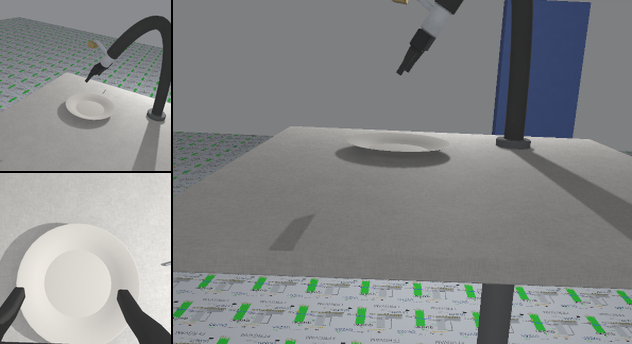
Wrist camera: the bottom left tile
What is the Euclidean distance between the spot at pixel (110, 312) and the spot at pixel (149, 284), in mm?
About 105 mm

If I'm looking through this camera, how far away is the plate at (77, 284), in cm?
About 31.6 cm

